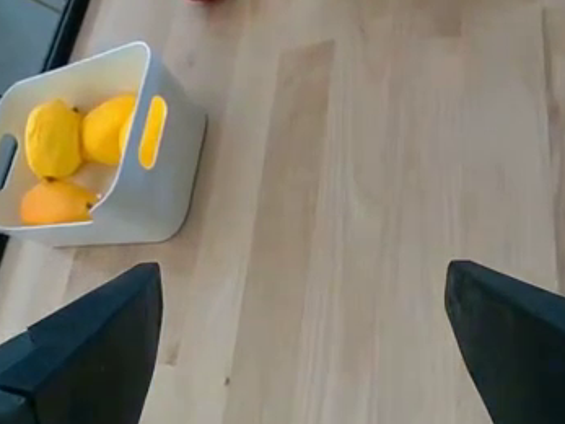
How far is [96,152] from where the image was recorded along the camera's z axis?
1.431ft

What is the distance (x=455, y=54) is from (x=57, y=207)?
1.050 ft

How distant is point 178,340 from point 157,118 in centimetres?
16.1

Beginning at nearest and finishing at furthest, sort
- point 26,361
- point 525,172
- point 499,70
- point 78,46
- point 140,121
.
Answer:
point 26,361 → point 525,172 → point 499,70 → point 140,121 → point 78,46

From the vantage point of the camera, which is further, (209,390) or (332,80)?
(332,80)

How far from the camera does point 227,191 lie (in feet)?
1.310

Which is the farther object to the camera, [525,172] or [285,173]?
[285,173]

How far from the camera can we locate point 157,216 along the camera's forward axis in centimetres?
38.5

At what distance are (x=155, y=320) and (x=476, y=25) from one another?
320 mm

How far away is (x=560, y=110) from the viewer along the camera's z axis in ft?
0.985

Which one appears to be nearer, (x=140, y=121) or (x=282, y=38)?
(x=140, y=121)

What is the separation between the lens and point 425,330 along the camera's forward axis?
0.291 metres

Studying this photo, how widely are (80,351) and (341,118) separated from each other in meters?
0.322

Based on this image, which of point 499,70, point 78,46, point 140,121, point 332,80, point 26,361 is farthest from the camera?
point 78,46

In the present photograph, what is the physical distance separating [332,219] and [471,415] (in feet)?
0.453

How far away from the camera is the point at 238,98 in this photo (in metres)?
0.431

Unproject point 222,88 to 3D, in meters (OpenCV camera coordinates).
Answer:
(-0.052, -0.105, 0.446)

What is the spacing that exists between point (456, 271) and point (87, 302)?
2.72 inches

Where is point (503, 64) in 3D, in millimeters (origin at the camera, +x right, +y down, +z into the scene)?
(135, -91, 328)

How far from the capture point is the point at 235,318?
0.353 m

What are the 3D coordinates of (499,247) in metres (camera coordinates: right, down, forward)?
(0.115, 0.019, 0.289)

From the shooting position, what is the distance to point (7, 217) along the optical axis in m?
0.454

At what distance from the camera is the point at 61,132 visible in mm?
427
